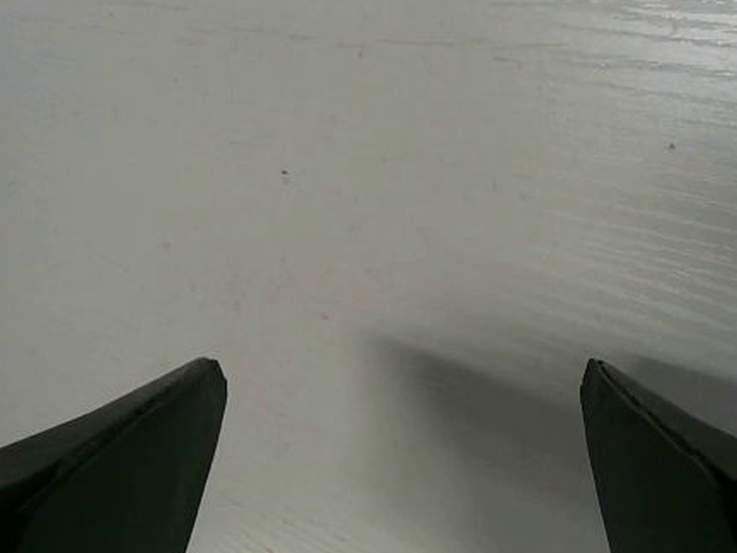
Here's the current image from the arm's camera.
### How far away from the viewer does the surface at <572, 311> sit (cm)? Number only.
16.0

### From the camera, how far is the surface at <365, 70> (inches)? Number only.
7.3

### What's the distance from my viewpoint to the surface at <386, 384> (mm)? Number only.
203

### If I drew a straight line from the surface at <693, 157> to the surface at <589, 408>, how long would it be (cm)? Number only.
5.8

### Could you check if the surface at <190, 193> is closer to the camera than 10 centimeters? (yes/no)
no

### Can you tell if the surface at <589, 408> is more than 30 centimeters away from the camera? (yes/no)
no

